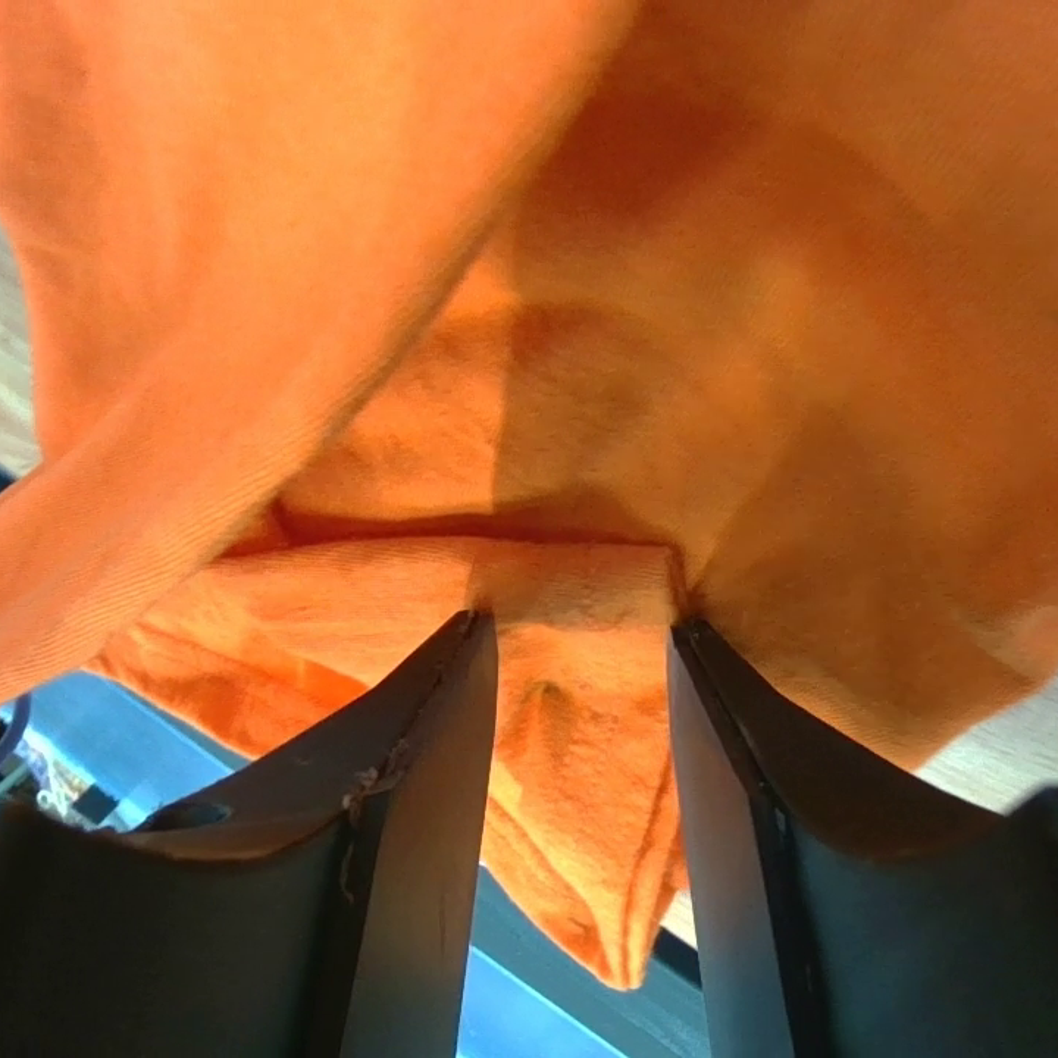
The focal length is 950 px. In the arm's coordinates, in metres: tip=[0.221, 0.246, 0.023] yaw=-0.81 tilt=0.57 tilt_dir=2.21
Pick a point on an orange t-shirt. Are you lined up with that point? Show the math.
Orange t-shirt: pixel (589, 750)
Where the gripper would land: (576, 635)
Gap right in the image ≈ 0.006 m
Gap up in the image ≈ -0.025 m
Image right, in the arm's axes = (cos(yaw), sin(yaw)) = (cos(-0.81), sin(-0.81)) = (0.689, -0.724)
Image up, in the arm's axes = (-sin(yaw), cos(yaw)) = (0.724, 0.689)
Move = gap right · image right + gap up · image up = 0.006 · (0.689, -0.724) + (-0.025) · (0.724, 0.689) = (-0.014, -0.022) m
New position = tip + move = (0.221, 0.246) + (-0.014, -0.022) = (0.207, 0.224) m
Distance to move = √((-0.014)² + (-0.022)²) = 0.026 m
Lined up (within 0.02 m)? 0.026 ≥ 0.02, so no
